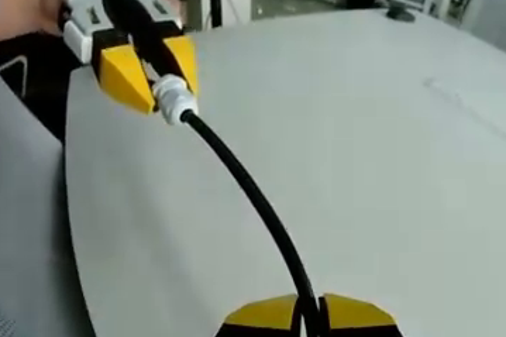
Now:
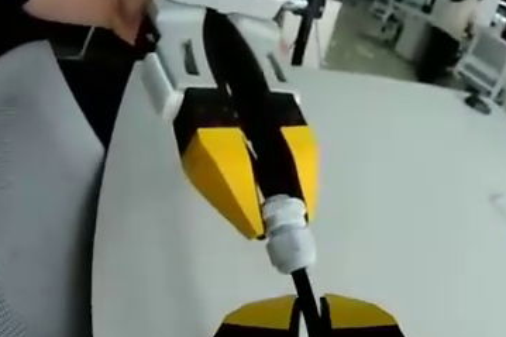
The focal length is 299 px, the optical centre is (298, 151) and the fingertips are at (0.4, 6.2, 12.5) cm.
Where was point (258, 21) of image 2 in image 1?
out of view
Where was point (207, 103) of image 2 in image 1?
[108, 36]
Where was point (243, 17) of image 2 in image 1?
out of view
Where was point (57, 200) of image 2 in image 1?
[30, 193]
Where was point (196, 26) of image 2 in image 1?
out of view
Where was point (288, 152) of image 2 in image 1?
[169, 52]
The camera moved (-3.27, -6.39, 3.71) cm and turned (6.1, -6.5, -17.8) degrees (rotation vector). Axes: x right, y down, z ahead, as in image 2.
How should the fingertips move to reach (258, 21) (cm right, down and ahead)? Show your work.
Same point in image 1: out of view, so can't triangulate
Depth by eye ≈ 18.9 cm
Right of the camera ≈ -2.7 cm
Down from the camera ≈ -8.8 cm
Offset = (right, down, depth) - fingertips = (-2.7, -8.8, 18.9) - (0.4, 6.2, 12.5) = (-3.1, -15.0, 6.4) cm
Would the fingertips close on that exact spot? no
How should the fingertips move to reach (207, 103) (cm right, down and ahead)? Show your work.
Same point in image 1: (108, 36)
Lens distortion: too large to triangulate
Depth by eye ≈ 13.1 cm
Right of the camera = (x - centre x) × depth / focal length = (207 - 298) × 13.1 / 299 = -4.0 cm
Down from the camera = (y - centre y) × depth / focal length = (103 - 151) × 13.1 / 299 = -2.1 cm
Offset = (right, down, depth) - fingertips = (-4.0, -2.1, 13.1) - (0.4, 6.2, 12.5) = (-4.4, -8.3, 0.6) cm
Would the fingertips close on that exact spot? no
